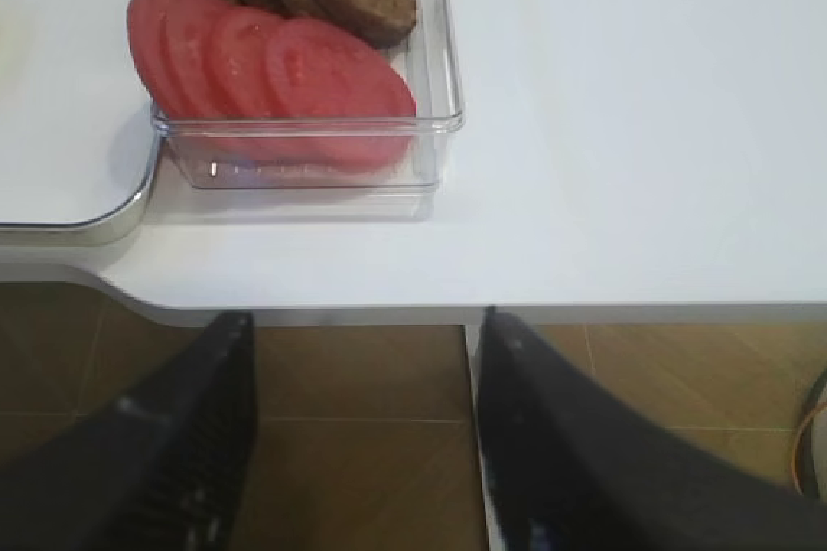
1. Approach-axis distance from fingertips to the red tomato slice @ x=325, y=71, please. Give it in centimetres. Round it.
24 centimetres.
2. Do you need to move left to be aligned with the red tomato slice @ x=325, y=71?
Yes.
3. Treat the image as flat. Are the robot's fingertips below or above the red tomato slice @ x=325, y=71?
Below.
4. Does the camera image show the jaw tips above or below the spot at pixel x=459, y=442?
Above.
